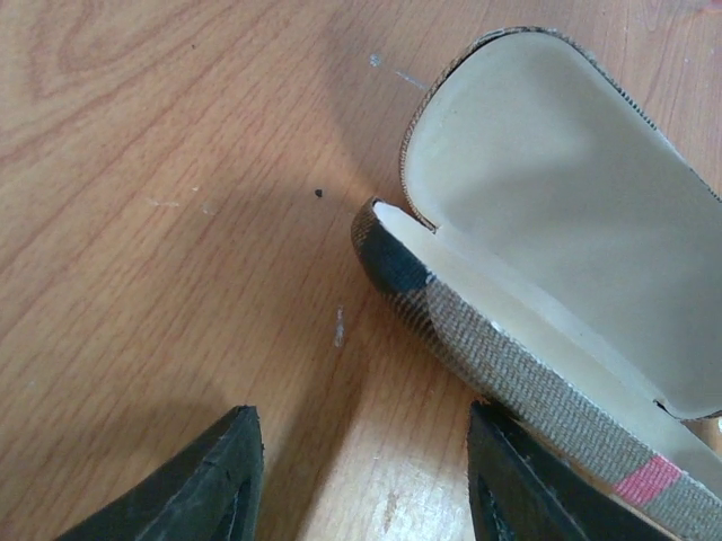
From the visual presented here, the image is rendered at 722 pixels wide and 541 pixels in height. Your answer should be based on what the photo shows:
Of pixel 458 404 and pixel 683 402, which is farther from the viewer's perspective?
pixel 683 402

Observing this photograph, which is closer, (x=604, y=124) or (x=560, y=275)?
(x=604, y=124)

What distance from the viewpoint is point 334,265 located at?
4.71 inches

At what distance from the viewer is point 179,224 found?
0.10m

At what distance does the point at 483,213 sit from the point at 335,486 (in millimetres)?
86

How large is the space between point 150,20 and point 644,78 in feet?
0.82

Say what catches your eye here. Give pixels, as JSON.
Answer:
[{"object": "open glasses case", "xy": [530, 203]}]

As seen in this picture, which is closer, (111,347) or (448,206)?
(111,347)

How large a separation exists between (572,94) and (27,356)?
13.5cm

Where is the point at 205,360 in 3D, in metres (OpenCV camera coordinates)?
(-0.034, 0.020, 0.098)

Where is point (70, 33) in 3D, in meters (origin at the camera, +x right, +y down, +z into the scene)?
(-0.066, -0.055, 0.101)

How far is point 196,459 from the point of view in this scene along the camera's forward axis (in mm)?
69

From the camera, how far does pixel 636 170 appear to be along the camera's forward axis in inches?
4.84

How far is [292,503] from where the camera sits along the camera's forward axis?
99 millimetres

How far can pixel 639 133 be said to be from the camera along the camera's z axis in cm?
11.6

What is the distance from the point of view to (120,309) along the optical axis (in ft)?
0.30

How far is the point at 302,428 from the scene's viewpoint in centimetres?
10.5

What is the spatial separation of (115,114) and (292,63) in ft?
0.17
